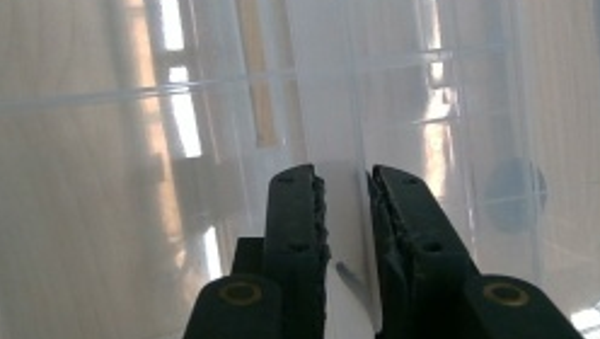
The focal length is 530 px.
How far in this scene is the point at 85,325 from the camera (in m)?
0.255

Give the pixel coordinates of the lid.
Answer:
(320, 69)

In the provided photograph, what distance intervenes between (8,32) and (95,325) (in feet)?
0.472

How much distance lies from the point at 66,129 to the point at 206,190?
73mm

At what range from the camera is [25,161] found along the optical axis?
24.2 centimetres

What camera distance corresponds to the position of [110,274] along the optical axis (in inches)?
10.15

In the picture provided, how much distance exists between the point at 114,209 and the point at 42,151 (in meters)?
0.043

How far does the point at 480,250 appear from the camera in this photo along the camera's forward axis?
0.329 metres

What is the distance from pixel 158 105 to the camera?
0.262m

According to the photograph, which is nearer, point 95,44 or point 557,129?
point 95,44

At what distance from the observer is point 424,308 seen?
75 mm

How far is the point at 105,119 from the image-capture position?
0.254 metres

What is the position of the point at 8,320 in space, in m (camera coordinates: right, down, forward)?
(-0.138, 0.072, 0.246)

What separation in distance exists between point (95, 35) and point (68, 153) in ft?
0.192

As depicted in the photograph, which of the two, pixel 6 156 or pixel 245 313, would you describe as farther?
pixel 6 156

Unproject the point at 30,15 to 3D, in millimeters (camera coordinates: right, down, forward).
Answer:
(-124, -71, 242)

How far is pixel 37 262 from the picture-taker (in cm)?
24.6

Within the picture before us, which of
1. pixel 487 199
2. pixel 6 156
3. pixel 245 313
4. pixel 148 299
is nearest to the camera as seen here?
pixel 245 313
